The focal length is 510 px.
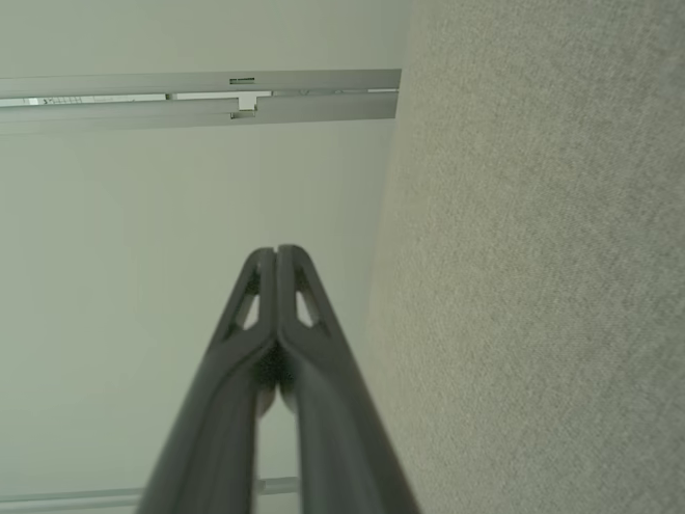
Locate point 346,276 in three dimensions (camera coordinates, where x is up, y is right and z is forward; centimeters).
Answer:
(-3.5, 0.5, 94.1)

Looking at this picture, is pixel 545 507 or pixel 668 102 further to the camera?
pixel 545 507

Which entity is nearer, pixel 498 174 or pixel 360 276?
pixel 498 174

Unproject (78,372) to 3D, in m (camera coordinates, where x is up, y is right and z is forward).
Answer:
(-0.229, -0.515, 0.955)

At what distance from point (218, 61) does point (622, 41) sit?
59.2 cm

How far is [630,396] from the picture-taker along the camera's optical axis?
189mm

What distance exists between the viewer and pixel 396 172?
425 millimetres

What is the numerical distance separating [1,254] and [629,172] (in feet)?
2.873

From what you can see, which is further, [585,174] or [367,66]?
[367,66]

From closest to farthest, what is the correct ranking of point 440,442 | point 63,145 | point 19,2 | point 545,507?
point 545,507
point 440,442
point 19,2
point 63,145

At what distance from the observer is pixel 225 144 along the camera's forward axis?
0.738 m

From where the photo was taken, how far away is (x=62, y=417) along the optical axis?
1021 millimetres

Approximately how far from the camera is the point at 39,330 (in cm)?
87.5

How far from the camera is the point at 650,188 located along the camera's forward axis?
0.569ft

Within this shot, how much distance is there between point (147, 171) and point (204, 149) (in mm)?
95

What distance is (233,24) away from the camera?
2.118ft

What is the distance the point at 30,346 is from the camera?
0.892 meters

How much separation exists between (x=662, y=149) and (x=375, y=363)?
0.379m

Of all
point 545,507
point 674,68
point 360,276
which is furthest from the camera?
point 360,276

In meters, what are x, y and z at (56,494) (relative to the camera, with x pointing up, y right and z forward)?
(-0.580, -0.687, 1.180)

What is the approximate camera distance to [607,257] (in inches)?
7.58

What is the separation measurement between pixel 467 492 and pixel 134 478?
112.1 cm

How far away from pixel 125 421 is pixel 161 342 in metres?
0.256
